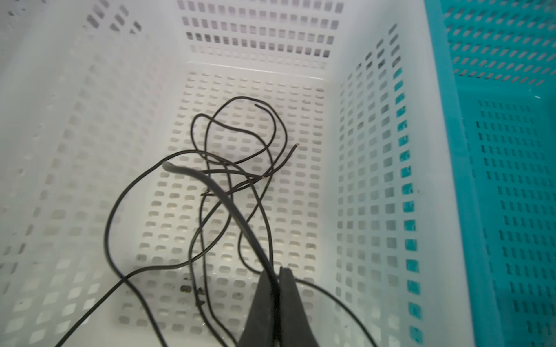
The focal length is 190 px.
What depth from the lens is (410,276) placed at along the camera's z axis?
0.11 meters

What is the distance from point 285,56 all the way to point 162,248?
0.762 ft

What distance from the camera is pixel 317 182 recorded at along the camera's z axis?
0.21m

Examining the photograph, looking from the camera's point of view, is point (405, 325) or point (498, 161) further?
point (498, 161)

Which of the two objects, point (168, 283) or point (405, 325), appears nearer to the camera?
point (405, 325)

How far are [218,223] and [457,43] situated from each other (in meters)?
0.31

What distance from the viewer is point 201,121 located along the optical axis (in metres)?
0.22

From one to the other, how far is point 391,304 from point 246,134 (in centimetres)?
18.3

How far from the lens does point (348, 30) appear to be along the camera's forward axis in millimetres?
197

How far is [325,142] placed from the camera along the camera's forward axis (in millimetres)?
221

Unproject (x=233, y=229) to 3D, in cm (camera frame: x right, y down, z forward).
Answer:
(-4.0, 5.7, 19.2)

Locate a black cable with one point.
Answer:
(228, 205)

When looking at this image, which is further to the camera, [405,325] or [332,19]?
[332,19]

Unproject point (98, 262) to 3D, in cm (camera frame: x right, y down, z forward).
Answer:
(-14.8, 7.4, 16.3)

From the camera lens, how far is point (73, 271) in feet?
0.48

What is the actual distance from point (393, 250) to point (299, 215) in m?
0.09

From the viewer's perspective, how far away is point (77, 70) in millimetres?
143

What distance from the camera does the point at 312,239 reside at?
192mm
